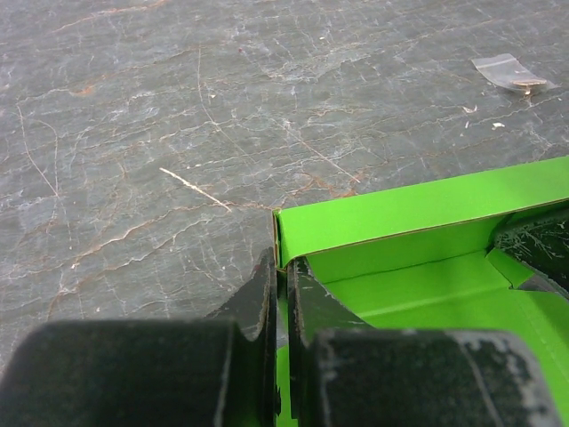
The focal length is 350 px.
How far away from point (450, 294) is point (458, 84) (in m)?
0.191

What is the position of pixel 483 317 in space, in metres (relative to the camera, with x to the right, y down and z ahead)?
(0.102, 0.054, 0.182)

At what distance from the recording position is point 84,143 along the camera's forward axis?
275 mm

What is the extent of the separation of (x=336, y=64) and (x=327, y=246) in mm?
245

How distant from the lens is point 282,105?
11.35 inches

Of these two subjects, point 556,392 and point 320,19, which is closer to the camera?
point 556,392

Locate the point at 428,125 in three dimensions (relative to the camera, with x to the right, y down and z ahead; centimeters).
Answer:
(10.6, -6.8, 26.6)

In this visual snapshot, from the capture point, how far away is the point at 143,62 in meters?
0.335

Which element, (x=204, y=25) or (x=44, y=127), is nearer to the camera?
(x=44, y=127)

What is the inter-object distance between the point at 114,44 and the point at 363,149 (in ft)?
0.935

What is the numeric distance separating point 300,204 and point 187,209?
7.6cm

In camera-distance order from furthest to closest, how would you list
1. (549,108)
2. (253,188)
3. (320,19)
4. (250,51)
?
(320,19), (250,51), (549,108), (253,188)

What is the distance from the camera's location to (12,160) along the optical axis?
10.58 inches

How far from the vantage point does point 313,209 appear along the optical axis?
13.2cm

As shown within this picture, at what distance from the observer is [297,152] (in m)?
0.257

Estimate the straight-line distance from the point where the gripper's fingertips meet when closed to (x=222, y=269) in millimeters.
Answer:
71

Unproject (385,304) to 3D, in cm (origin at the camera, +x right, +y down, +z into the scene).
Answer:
(5.2, 4.9, 18.8)

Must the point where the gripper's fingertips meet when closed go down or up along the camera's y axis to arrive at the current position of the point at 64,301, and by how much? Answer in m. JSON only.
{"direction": "down", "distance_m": 0.031}

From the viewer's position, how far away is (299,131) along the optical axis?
10.63 inches

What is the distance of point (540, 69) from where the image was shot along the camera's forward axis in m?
0.298

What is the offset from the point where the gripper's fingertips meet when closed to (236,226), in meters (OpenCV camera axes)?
(-0.032, -0.012, 0.075)

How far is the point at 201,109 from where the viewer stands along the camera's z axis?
11.44 inches

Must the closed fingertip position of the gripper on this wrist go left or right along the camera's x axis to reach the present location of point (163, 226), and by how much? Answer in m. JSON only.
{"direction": "left", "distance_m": 0.080}

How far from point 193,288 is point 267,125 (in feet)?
0.459

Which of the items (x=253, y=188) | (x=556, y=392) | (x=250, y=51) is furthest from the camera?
(x=250, y=51)
